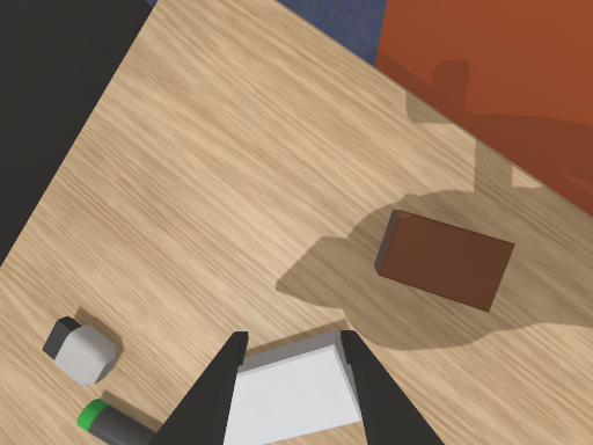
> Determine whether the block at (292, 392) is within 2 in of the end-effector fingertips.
yes
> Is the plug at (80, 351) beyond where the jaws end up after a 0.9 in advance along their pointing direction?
yes
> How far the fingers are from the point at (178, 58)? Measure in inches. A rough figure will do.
6 in
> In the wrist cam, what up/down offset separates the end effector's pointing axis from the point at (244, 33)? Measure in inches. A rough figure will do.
5 in up
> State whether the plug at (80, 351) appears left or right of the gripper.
left
